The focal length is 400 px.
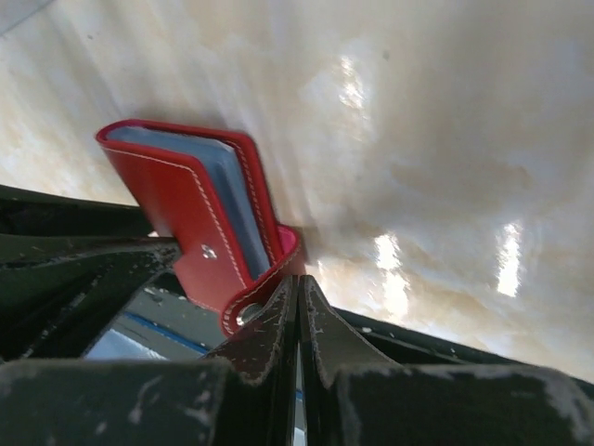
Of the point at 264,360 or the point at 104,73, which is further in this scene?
the point at 104,73

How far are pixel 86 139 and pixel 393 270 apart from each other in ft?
0.567

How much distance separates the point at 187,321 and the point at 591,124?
28.4 cm

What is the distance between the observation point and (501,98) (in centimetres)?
8.7

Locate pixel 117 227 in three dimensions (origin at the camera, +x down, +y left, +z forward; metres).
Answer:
(0.002, 0.088, 0.199)

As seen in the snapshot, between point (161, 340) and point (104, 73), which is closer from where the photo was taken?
point (104, 73)

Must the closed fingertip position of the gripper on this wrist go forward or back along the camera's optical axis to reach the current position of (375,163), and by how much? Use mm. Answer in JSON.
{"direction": "back", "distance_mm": 31}

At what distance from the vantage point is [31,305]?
0.155 meters

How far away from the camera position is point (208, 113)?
5.73 inches

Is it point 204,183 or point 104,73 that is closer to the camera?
point 204,183

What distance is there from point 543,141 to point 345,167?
0.180ft

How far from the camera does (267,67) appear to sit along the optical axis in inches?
4.65

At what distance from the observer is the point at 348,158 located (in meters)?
0.122

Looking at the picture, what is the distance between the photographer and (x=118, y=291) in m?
0.182

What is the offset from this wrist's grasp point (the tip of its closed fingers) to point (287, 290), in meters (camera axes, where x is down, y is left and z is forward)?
(-0.001, 0.004, -0.028)

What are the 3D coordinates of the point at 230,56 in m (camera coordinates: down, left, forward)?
(-0.051, 0.020, 0.123)

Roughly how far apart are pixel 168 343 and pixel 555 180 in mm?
340

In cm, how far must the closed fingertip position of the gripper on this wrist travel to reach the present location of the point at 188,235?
5.8

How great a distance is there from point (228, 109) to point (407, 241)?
0.075m

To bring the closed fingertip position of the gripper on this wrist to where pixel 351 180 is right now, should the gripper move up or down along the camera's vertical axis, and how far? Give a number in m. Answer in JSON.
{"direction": "up", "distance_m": 0.035}

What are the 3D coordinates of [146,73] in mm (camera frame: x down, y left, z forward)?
(-56, 56, 151)

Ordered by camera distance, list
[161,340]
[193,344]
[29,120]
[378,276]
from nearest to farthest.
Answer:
[378,276]
[29,120]
[193,344]
[161,340]

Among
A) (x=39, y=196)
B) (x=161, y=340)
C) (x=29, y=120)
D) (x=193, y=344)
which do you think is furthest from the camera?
(x=161, y=340)

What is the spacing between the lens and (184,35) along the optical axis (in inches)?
5.07

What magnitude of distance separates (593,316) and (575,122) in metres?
0.059

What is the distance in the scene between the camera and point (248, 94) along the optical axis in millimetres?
129

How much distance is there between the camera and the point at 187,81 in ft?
0.463
